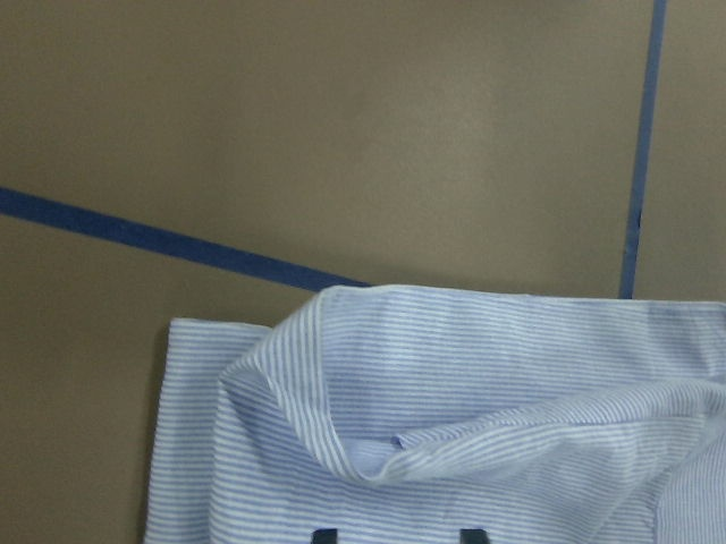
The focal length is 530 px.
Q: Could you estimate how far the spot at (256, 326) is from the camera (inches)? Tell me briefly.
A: The z-distance from the camera to the spot at (256, 326) is 8.4 inches.
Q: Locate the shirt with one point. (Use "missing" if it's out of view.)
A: (454, 421)
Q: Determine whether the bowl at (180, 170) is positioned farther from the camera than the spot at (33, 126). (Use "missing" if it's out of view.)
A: missing
